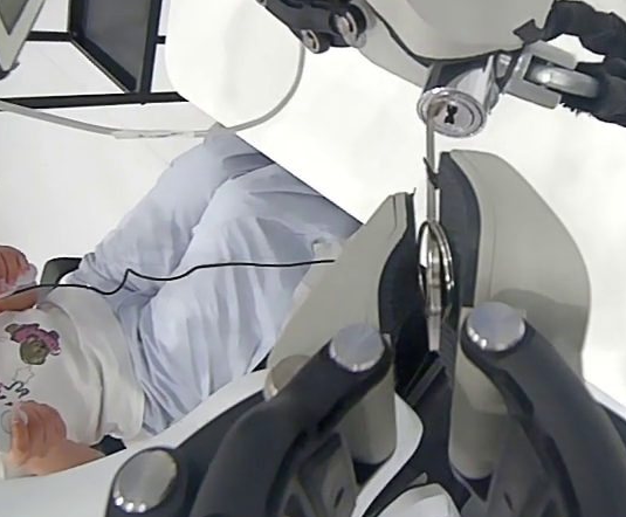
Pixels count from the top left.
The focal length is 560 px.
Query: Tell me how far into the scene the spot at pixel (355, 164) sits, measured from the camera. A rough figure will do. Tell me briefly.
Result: Estimated at 562 mm.
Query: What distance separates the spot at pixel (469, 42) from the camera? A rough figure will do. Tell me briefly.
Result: I'd say 126 mm.
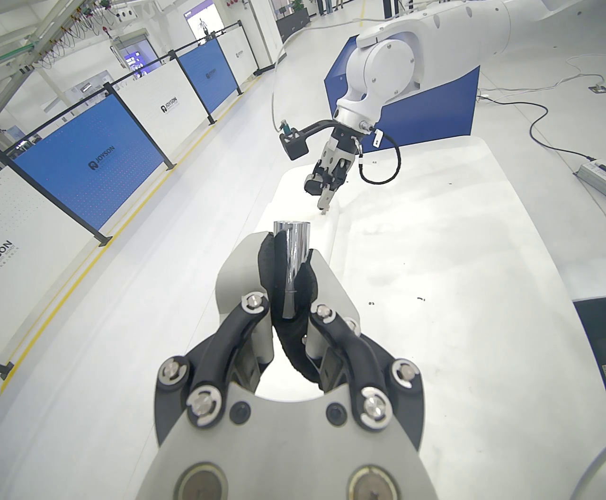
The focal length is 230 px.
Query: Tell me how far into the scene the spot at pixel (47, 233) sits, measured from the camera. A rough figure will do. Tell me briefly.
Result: Estimated at 2057 mm.
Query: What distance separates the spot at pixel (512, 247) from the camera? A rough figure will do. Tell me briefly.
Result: I'd say 375 mm.
